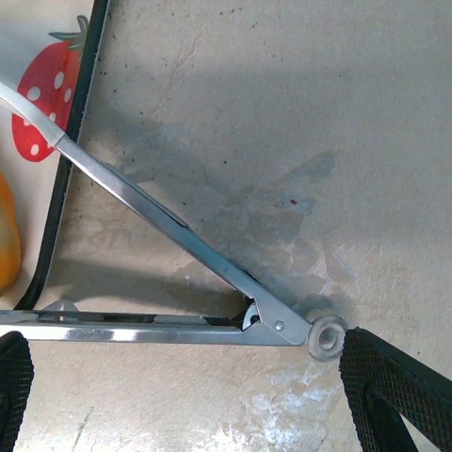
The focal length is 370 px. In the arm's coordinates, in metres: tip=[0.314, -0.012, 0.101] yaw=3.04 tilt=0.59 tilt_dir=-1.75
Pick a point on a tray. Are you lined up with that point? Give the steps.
Tray: at (63, 93)
Spot straight below the gripper: (177, 311)
Gap right in the picture ≈ -0.058 m
Gap up in the picture ≈ 0.110 m
Picture right, in the arm's axes = (cos(yaw), sin(yaw)) = (cos(3.04), sin(3.04)) = (-0.995, 0.101)
Picture up, in the arm's axes = (-sin(yaw), cos(yaw)) = (-0.101, -0.995)
Move = gap right × picture right + gap up × picture up = -0.058 × (-0.995, 0.101) + 0.110 × (-0.101, -0.995) = (0.047, -0.115) m
Goal = tip + move = (0.314, -0.012) + (0.047, -0.115) = (0.361, -0.127) m
Length of the move = √(0.047² + (-0.115)²) = 0.124 m
Lined up (within 0.02 m)? 0.124 ≥ 0.02, so no
